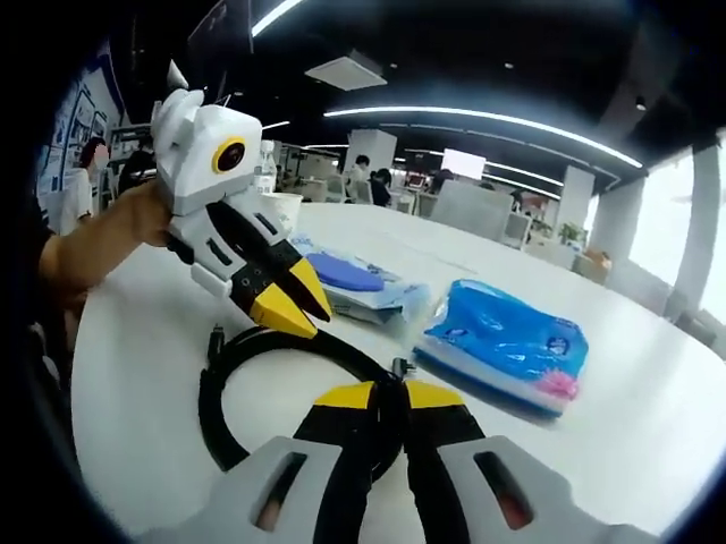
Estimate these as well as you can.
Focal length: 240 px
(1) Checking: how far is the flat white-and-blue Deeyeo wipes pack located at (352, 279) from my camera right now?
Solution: The distance from the camera to the flat white-and-blue Deeyeo wipes pack located at (352, 279) is 0.262 m.
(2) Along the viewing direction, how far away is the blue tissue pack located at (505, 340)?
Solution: The distance from the camera to the blue tissue pack located at (505, 340) is 0.167 m.
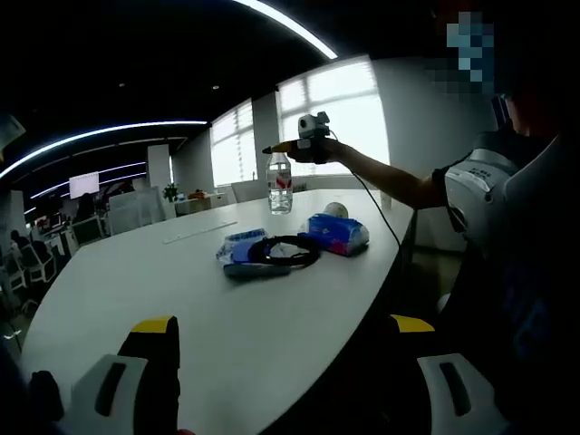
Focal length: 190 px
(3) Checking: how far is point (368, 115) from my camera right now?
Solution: The distance from the camera to point (368, 115) is 2.038 m.
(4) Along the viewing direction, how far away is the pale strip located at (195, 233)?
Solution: The distance from the camera to the pale strip located at (195, 233) is 0.608 m.
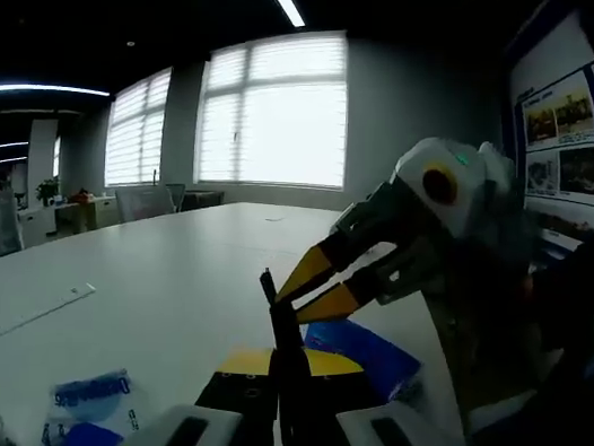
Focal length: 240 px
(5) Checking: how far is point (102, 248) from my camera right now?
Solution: The distance from the camera to point (102, 248) is 0.542 m.
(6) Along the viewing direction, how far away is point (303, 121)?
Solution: The distance from the camera to point (303, 121) is 2.254 m.
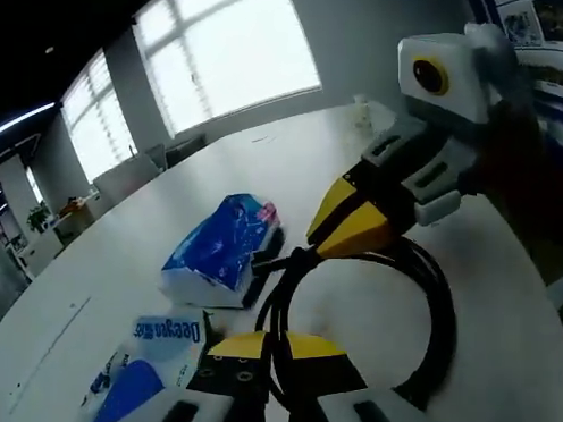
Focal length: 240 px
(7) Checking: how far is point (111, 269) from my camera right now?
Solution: The distance from the camera to point (111, 269) is 0.352 m.
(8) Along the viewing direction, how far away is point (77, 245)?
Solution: The distance from the camera to point (77, 245) is 0.596 m.
